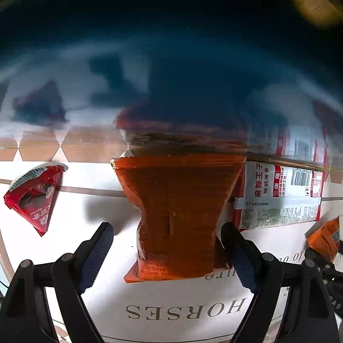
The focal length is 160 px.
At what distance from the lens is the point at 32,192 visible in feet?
0.296

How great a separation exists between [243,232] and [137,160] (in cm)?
10.3

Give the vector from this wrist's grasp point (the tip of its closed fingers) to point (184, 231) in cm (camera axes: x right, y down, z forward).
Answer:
(1.1, -0.8, -4.3)

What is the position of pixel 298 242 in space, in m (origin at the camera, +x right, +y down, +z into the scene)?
(0.145, 0.078, 0.128)

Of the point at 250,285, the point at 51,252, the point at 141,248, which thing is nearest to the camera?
the point at 250,285

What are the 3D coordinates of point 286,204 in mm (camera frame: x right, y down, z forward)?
(104, 29, 117)

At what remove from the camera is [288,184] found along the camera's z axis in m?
0.116

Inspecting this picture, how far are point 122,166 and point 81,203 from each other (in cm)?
5.6

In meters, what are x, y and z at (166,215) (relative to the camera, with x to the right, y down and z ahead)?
(-0.002, 0.023, 0.085)

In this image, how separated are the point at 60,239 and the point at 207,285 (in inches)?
5.55

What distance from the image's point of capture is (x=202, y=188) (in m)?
0.087

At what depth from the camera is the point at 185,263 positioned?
8.4 centimetres

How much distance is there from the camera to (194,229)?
0.086 metres

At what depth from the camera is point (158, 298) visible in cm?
11.9

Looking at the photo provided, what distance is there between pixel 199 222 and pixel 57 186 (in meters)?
0.111

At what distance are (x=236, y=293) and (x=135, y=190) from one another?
0.501 ft

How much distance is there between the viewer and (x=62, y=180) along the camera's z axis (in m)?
0.107

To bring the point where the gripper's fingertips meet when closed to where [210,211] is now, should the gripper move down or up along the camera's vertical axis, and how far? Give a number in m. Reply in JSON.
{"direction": "up", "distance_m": 0.019}

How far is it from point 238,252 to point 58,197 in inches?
5.37

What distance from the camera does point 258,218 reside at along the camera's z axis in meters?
0.115

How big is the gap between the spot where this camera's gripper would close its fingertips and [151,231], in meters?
0.045

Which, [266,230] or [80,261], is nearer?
[80,261]

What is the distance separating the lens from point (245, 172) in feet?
0.366

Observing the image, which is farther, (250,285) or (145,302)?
(145,302)

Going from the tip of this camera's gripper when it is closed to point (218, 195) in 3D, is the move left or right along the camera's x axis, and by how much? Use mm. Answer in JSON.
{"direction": "right", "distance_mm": 31}

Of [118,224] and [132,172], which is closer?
[132,172]

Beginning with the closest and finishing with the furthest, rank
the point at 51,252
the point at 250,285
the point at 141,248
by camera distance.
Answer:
1. the point at 250,285
2. the point at 141,248
3. the point at 51,252
